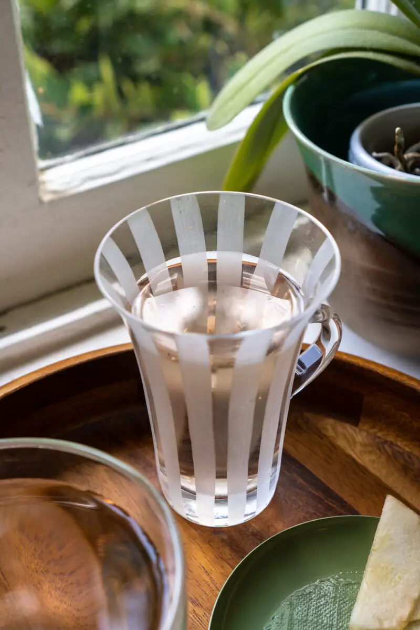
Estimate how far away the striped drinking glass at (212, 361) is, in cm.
36.9
